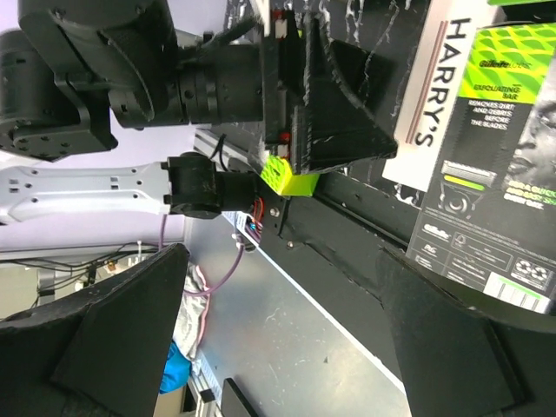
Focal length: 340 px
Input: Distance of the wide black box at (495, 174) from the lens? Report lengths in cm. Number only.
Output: 21.2
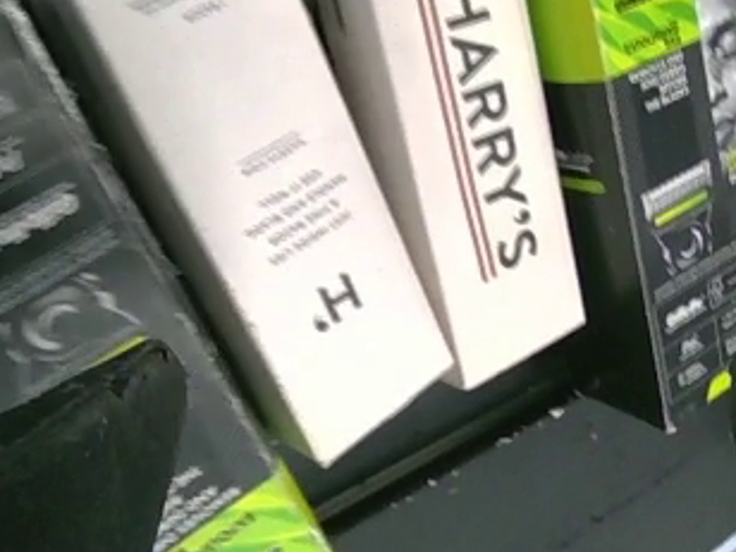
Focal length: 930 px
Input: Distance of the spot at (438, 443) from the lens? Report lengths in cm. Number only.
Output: 36.1
